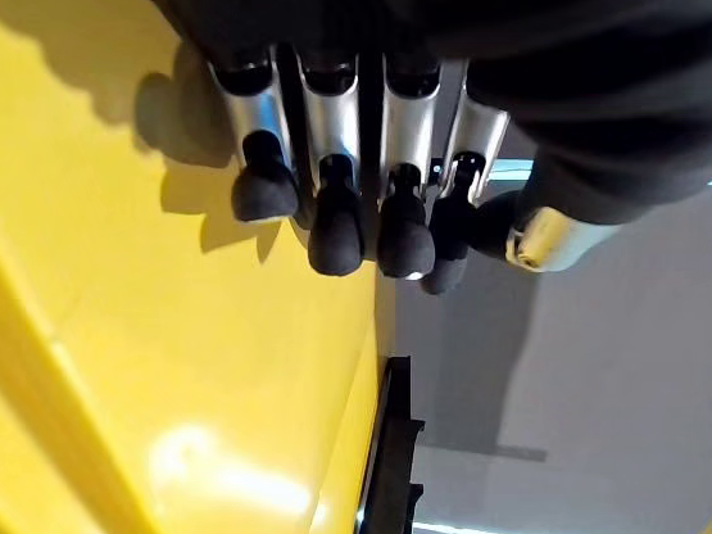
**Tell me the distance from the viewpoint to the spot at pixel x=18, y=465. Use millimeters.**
About 60 mm.

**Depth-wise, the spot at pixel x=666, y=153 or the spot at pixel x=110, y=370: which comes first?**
The spot at pixel x=666, y=153.

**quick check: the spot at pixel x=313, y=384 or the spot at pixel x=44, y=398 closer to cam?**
The spot at pixel x=44, y=398.

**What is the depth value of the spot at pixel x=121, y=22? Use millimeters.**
About 70 mm.

